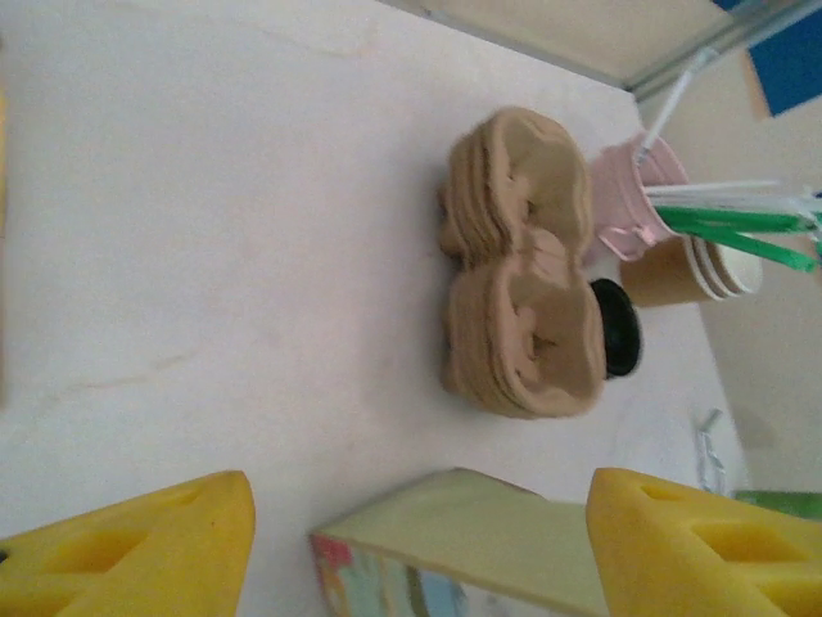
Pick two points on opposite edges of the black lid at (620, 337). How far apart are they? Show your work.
Physical size ~ 8.8 cm
Edge pixels: (610, 279), (627, 375)
Size in the image = sqrt((627 - 610)**2 + (375 - 279)**2) = 97 px
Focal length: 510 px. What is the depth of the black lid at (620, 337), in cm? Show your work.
Distance from the camera = focal length * physical size / size in the image = 510 * 8.8 / 97 = 46.3 cm
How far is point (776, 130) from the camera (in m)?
0.64
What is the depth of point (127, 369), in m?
0.25
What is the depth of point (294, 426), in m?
0.30
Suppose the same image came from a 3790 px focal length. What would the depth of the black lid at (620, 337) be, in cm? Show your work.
Distance from the camera = focal length * physical size / size in the image = 3790 * 8.8 / 97 = 343.8 cm
